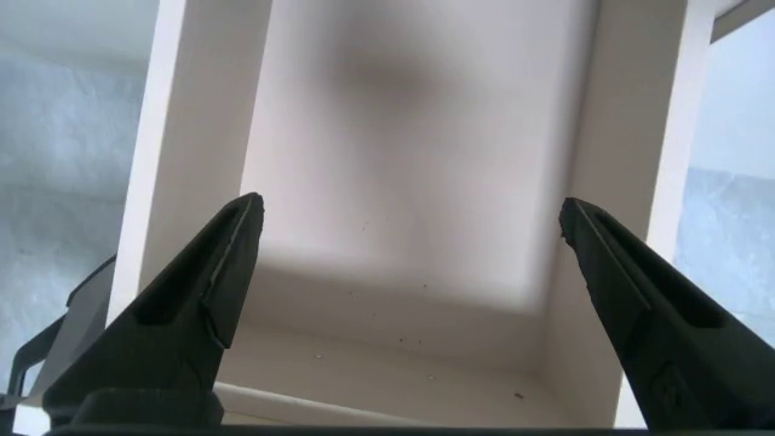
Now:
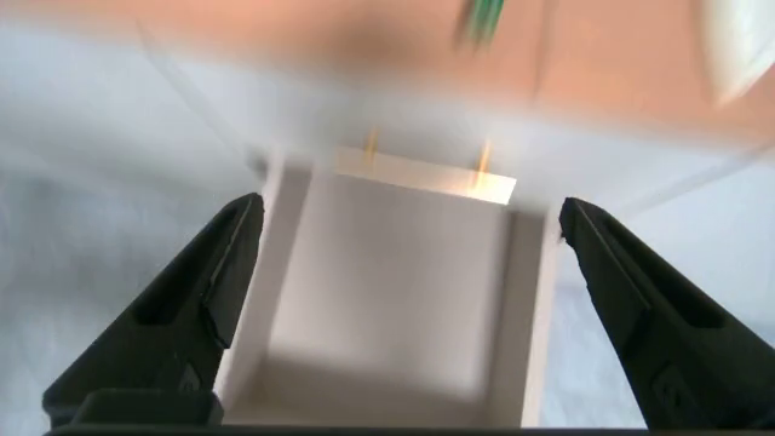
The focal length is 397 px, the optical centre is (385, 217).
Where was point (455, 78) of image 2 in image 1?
out of view
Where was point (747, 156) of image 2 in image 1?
out of view
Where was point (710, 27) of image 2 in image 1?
out of view
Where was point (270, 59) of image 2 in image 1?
out of view
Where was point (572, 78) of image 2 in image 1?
out of view
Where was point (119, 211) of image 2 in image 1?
[56, 95]
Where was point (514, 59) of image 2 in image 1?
out of view
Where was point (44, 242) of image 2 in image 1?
out of view
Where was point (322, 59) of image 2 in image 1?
out of view
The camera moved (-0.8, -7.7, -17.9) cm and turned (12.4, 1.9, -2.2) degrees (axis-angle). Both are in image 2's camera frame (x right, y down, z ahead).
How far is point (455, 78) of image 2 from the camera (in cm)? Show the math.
Match in image 1: out of view, so can't triangulate
Depth: about 20.1 cm
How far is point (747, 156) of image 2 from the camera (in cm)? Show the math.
Match in image 1: out of view, so can't triangulate
Depth: about 20.0 cm
